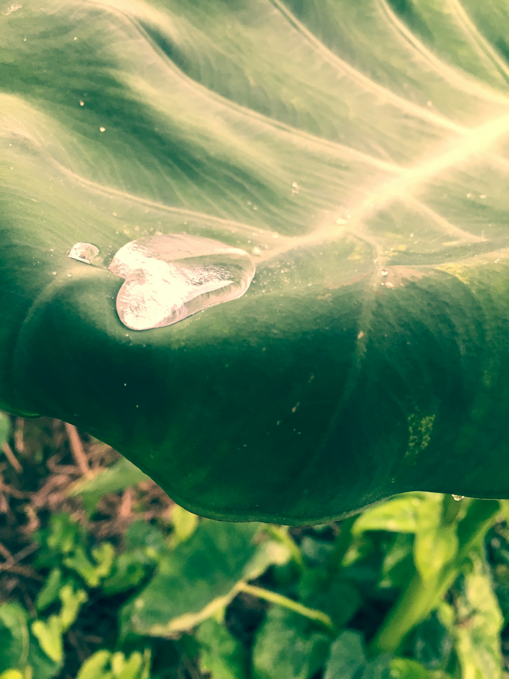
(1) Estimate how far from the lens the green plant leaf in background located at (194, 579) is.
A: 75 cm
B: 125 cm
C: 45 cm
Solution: C
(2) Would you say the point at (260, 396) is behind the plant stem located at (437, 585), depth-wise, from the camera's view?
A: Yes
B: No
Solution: B
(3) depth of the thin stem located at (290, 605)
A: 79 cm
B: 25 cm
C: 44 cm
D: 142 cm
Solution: C
